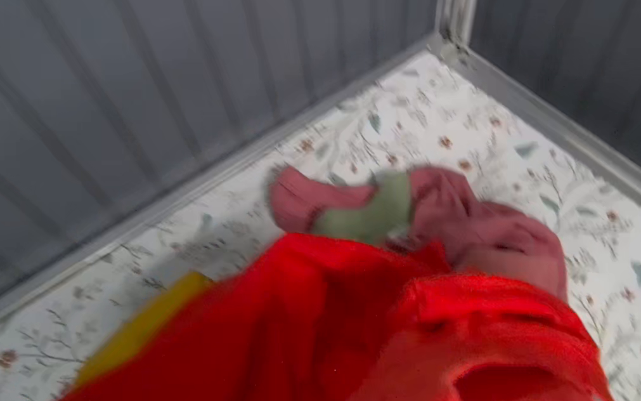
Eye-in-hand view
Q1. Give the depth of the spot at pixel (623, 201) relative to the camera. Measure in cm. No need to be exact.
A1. 45 cm

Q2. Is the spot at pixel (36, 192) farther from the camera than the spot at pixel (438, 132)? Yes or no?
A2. no

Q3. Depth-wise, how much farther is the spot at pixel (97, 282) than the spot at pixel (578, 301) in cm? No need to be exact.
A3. 8 cm

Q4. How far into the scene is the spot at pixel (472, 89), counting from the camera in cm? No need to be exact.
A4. 57 cm

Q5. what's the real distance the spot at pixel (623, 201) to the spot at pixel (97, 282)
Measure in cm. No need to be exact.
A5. 58 cm

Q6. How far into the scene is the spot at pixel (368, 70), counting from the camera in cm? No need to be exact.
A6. 64 cm

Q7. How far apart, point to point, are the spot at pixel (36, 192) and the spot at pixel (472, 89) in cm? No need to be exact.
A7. 52 cm

